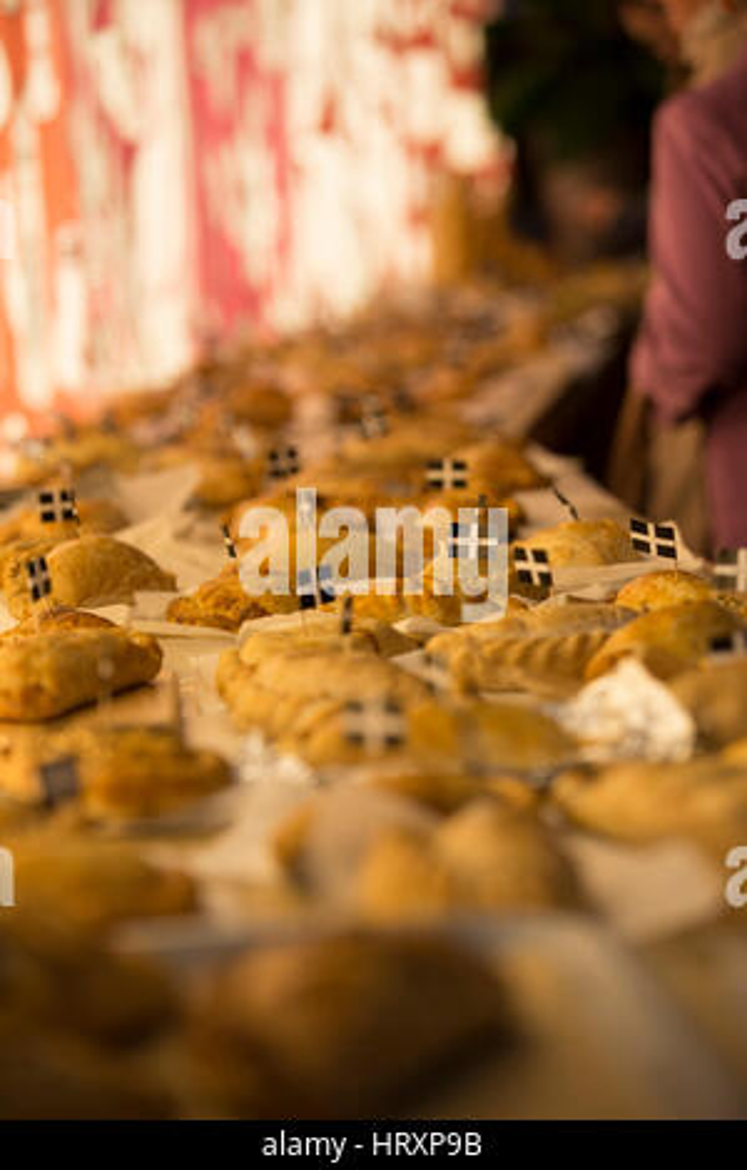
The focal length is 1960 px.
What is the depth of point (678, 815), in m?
1.206
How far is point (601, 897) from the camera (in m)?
1.160
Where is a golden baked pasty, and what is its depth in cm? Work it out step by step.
Pixel: (339, 1024)
Endpoints: (190, 1061), (501, 989)
Apparent span = sqrt((501 - 190)^2 + (1061 - 989)^2) = 319 px
Actual span: about 17.0 cm
Distance from the camera = focal length * actual span / apparent span = 1960 * 17.0 / 319 = 104.5 cm
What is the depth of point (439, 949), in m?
1.078
